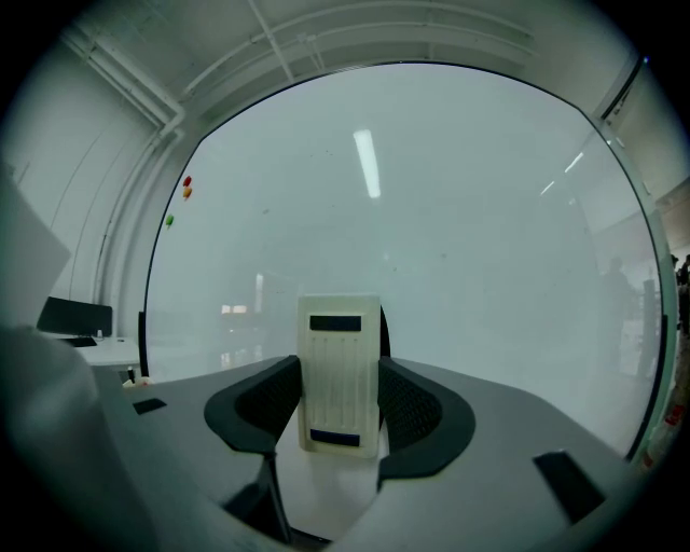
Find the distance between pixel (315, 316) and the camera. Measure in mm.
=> Approx. 108 millimeters
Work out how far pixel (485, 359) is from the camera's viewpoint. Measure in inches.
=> Approx. 3.5 inches
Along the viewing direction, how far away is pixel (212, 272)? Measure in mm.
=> Approx. 176 millimeters
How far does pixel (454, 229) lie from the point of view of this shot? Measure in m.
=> Approx. 0.113 meters
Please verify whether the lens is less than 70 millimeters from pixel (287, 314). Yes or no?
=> No
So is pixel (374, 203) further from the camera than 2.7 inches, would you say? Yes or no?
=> Yes
